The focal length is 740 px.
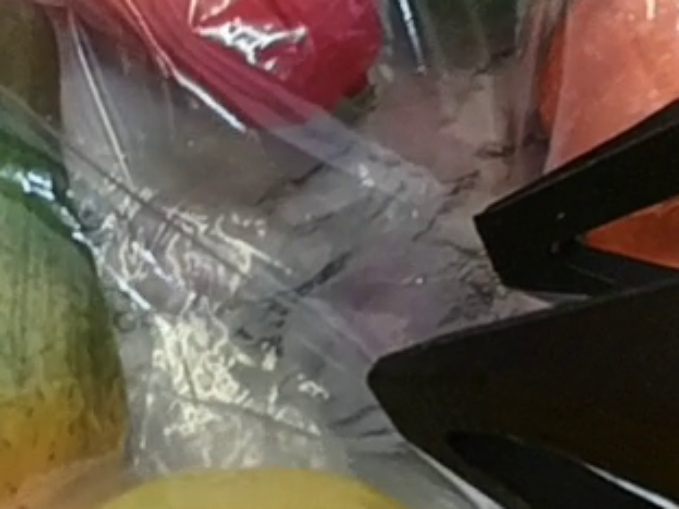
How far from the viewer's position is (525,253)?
12.1 centimetres

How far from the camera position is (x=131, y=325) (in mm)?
127

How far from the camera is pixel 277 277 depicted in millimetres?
136

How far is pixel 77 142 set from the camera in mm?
136

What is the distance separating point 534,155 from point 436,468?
72 mm

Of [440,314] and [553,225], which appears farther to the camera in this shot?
[440,314]

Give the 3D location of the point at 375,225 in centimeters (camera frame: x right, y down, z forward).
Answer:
(0.7, -0.6, 14.4)

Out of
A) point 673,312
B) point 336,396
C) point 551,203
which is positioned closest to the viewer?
point 673,312

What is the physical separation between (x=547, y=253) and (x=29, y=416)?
83 millimetres

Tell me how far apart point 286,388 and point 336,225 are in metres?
0.03

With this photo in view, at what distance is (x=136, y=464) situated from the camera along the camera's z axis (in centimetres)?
12.0

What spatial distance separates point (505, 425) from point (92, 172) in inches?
3.69

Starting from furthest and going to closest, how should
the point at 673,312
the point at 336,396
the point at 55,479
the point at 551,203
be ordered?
the point at 336,396
the point at 551,203
the point at 55,479
the point at 673,312

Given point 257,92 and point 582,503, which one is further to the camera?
point 257,92

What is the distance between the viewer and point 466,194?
0.496ft

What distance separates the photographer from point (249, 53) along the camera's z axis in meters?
0.11

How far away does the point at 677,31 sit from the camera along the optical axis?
0.11 metres

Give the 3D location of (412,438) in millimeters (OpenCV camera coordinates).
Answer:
(11, 27, 107)

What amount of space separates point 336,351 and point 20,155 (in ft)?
0.22

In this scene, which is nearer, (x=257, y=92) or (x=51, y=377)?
(x=51, y=377)

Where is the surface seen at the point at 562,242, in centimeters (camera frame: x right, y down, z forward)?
(3.7, -0.2, 11.9)

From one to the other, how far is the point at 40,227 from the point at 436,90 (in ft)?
0.32

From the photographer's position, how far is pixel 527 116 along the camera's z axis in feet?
0.53
